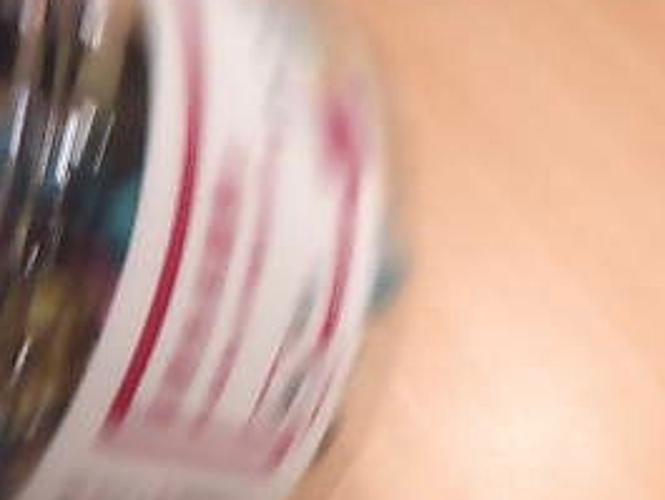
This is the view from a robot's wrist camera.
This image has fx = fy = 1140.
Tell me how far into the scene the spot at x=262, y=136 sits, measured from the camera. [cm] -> 16.3 centimetres
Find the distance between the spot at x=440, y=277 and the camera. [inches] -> 15.8 inches
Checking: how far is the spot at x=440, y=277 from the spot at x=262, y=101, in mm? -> 242 millimetres
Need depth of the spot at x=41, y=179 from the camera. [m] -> 0.156 metres
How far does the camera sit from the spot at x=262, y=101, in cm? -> 16.6 centimetres
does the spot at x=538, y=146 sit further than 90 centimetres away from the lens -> no
